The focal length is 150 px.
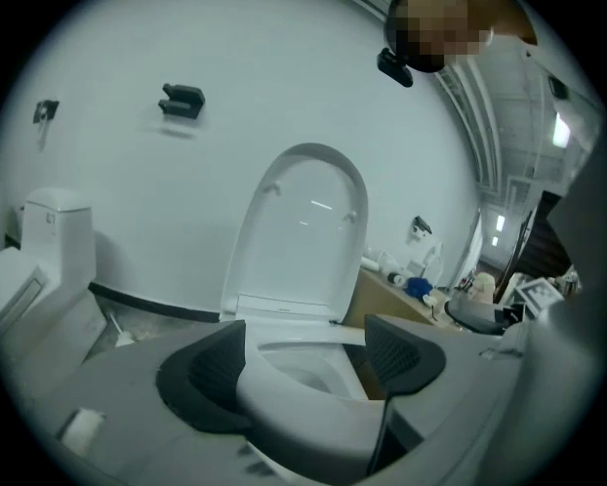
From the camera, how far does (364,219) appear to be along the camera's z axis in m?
0.446

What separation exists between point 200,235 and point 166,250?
0.186 meters

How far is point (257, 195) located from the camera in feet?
1.156

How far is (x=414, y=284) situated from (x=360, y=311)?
231 mm

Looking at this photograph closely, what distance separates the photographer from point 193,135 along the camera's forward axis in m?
0.428

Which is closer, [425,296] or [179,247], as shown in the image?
[425,296]

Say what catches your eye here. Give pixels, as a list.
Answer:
- seat (301, 404)

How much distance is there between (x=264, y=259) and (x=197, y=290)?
523 millimetres

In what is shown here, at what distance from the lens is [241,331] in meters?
0.078

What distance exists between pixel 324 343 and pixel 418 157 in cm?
135.3

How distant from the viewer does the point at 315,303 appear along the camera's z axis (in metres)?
0.466

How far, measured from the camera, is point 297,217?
410mm

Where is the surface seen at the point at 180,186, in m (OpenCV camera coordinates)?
(-0.501, -0.229, 0.474)

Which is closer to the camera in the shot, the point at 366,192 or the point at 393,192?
the point at 366,192

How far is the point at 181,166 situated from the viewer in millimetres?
450

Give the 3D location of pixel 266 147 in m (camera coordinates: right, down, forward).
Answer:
(-0.155, -0.403, 0.550)

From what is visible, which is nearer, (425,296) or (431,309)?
(431,309)

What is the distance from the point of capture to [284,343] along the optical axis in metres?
0.334
